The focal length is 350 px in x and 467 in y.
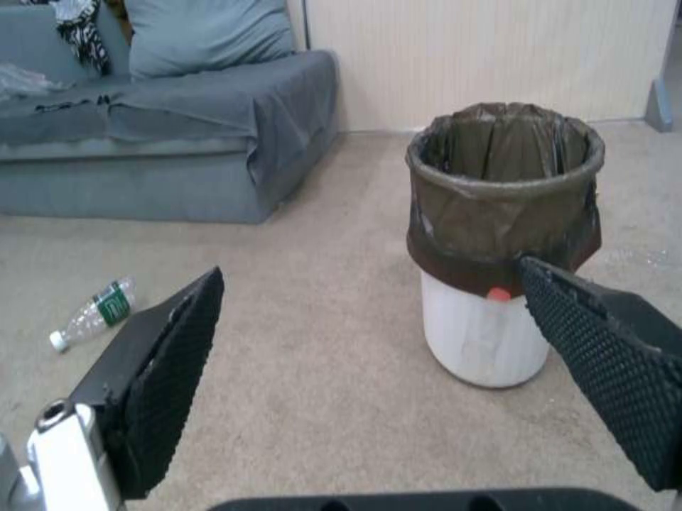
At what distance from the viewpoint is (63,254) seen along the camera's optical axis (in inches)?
40.49

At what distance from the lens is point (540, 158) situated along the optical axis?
523 mm

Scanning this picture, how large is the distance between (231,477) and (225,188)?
0.71 m

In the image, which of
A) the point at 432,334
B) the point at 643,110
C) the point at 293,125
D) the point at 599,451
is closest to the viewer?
the point at 599,451

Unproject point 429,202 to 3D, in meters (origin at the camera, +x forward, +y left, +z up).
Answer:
(0.451, -0.117, 0.056)

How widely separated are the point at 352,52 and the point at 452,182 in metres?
1.28

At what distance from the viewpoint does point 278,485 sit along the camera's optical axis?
1.392 feet

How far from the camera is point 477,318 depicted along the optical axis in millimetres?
448

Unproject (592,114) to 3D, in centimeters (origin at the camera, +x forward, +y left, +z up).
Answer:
(137.4, -101.4, 44.0)

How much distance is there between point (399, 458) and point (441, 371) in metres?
0.14

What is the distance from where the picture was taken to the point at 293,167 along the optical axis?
1147 mm

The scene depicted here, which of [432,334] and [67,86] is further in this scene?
[67,86]

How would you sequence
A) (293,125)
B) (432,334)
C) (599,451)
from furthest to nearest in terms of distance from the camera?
(293,125), (432,334), (599,451)

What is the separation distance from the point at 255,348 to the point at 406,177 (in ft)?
2.44

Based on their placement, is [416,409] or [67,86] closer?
[416,409]

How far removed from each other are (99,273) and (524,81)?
5.158ft

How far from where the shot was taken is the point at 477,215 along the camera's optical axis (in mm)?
389

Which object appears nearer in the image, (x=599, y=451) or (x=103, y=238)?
(x=599, y=451)

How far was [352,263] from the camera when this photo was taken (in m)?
0.79

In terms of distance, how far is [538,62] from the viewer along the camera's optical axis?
4.443 feet

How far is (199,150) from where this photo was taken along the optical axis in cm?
95.9

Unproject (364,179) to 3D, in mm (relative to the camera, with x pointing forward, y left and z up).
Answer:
(1188, -85, 206)

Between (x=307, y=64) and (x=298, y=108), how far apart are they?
8.22 inches
